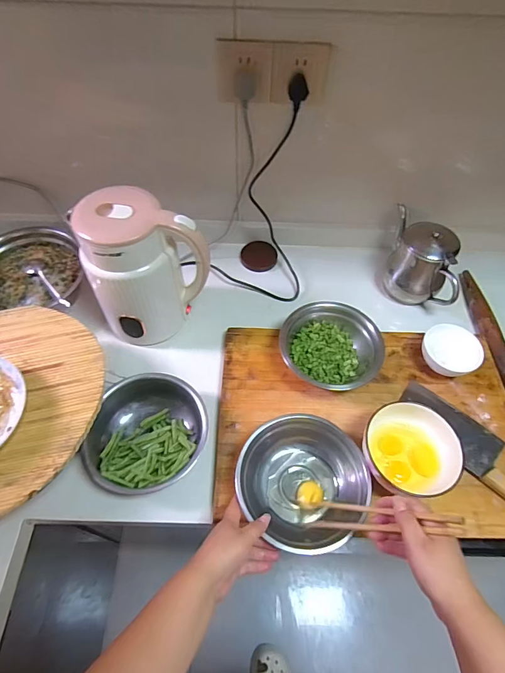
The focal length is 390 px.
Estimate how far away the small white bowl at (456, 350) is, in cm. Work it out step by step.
Opposite edges: (421, 350), (483, 350)
Physical size ≈ 11.1 cm
Apparent size = 483 - 421 = 62 px
Distance from the camera = focal length · physical size / apparent size = 390 · 11.1 / 62 = 69.8 cm
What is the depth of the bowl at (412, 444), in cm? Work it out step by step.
Opposite edges: (362, 451), (463, 451)
Physical size ≈ 15.1 cm
Apparent size = 463 - 362 = 101 px
Distance from the camera = focal length · physical size / apparent size = 390 · 15.1 / 101 = 58.3 cm
